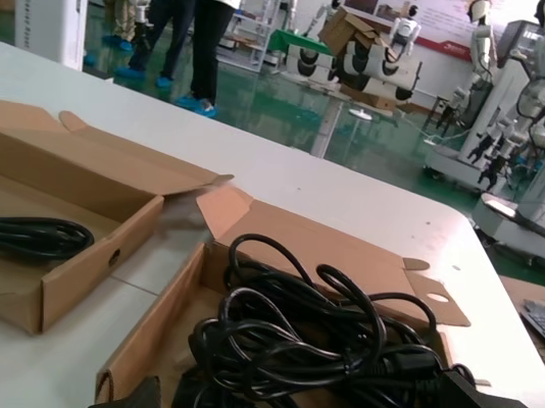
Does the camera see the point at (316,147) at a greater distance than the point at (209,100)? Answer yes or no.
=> No.
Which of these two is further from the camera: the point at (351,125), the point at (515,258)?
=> point at (351,125)
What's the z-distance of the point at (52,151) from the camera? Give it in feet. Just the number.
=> 1.5
